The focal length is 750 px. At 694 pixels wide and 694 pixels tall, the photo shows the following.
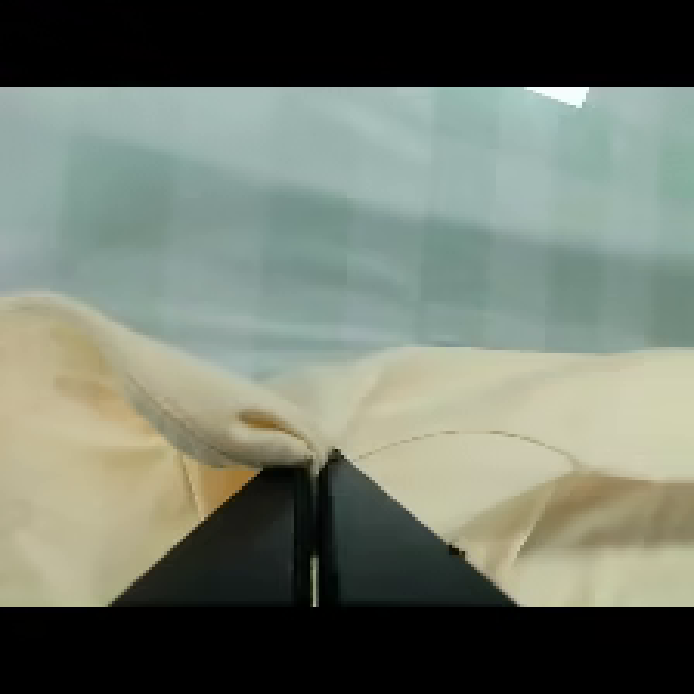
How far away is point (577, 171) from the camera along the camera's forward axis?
0.386m

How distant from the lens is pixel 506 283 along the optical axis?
36.3cm

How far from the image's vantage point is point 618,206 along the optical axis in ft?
1.317

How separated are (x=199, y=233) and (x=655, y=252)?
26.7 centimetres

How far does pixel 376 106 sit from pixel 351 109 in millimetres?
13

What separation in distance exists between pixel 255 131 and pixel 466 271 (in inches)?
4.70

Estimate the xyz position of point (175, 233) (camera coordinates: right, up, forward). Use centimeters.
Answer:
(-5.6, 4.7, 28.2)

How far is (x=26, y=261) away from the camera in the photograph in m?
0.257

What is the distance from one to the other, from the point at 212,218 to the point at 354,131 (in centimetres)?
7.8

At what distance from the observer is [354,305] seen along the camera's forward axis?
321mm

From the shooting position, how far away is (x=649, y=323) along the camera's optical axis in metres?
0.412

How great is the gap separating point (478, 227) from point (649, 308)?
12.6cm

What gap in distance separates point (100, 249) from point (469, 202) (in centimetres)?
17.4

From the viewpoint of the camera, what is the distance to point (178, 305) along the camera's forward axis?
284 mm

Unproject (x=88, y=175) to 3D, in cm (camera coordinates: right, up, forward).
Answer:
(-8.4, 6.6, 26.6)

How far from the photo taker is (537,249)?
1.224 ft

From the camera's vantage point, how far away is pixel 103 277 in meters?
0.270

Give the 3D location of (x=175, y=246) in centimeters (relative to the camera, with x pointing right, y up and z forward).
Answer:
(-5.6, 4.3, 28.2)

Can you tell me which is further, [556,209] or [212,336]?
[556,209]

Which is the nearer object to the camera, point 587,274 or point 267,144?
point 267,144

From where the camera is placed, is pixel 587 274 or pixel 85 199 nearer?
pixel 85 199
